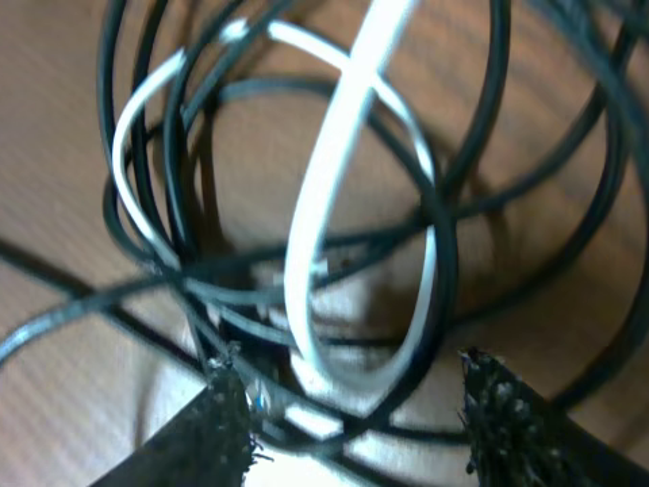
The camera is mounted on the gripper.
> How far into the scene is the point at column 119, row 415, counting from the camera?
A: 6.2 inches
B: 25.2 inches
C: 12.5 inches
A
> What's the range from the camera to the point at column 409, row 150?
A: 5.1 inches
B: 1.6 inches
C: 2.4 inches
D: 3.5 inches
A
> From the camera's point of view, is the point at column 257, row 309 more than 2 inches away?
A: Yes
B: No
A
